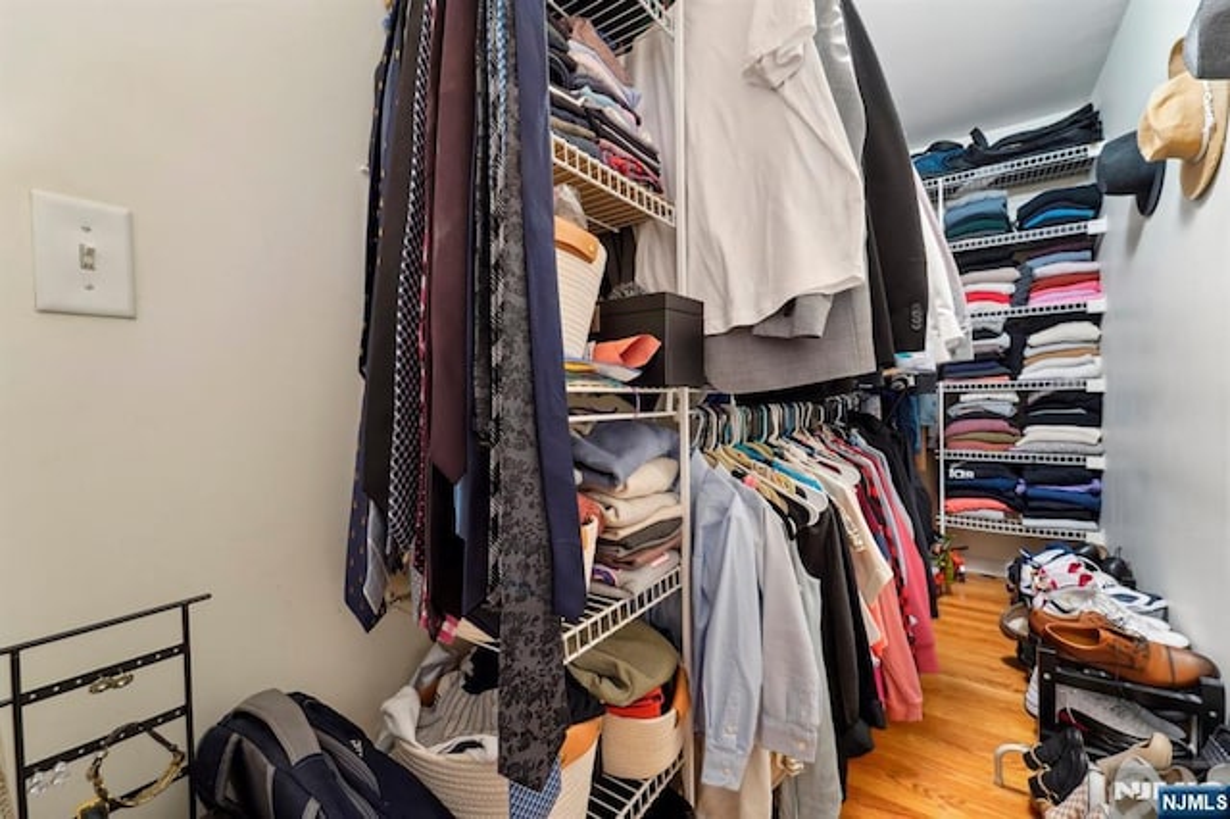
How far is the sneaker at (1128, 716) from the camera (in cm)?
135.2
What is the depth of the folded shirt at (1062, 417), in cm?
240.2
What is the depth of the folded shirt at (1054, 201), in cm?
237.7
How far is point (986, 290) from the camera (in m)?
2.589
